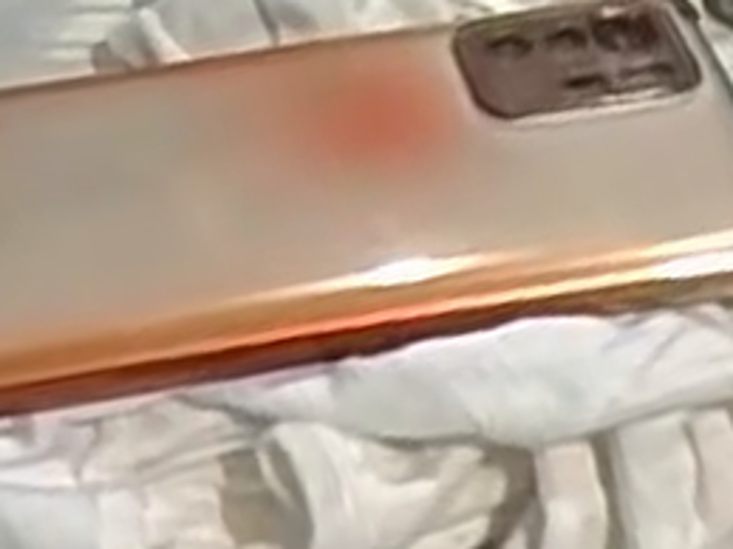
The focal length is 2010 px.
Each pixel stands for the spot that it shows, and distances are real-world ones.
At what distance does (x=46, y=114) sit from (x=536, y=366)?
0.103 metres

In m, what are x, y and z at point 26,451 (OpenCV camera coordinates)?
(-0.052, 0.027, 0.308)

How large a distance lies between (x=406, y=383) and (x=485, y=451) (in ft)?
0.063

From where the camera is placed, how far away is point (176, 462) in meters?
0.319

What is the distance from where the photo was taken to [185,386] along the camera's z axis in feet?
1.038

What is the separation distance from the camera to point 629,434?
0.306 meters

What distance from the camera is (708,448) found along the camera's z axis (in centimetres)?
31.6

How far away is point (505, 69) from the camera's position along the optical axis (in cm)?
35.4

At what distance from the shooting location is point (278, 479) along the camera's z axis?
30.7 centimetres

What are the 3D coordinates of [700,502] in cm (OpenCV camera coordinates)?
(5.2, 3.6, 31.7)

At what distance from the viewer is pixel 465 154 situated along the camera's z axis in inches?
13.31

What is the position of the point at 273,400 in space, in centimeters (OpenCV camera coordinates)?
(-1.4, 1.9, 31.2)

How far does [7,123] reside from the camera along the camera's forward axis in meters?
0.354

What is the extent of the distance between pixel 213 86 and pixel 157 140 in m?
0.017

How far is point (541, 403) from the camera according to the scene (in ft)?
1.006
